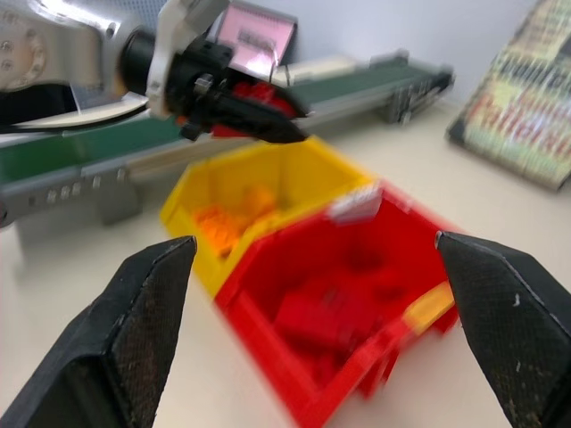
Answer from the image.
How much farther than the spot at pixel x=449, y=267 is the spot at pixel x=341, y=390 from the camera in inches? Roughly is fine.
3 inches
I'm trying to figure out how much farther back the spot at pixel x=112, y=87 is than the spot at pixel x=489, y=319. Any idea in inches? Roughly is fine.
7 inches
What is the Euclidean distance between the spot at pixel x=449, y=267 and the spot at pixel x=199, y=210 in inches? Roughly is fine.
11 inches
